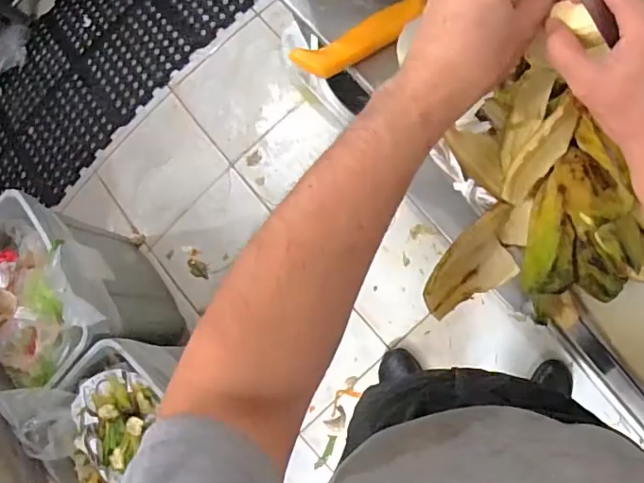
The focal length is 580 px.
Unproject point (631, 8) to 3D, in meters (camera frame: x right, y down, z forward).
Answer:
(0.166, -0.141, 0.280)

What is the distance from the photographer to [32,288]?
3.230 ft

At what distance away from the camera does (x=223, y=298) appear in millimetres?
308

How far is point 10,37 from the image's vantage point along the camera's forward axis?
1.485 meters

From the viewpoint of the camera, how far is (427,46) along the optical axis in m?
0.325

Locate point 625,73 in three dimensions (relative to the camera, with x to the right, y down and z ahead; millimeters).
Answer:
(166, -103, 291)

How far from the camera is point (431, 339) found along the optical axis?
123.7 centimetres

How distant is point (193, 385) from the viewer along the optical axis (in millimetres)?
295

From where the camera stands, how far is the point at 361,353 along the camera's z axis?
1.286 m

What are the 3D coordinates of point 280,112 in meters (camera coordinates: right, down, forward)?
(-0.110, -0.316, 1.413)

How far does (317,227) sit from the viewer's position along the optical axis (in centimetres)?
30.9

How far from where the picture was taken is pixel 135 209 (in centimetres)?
142.8
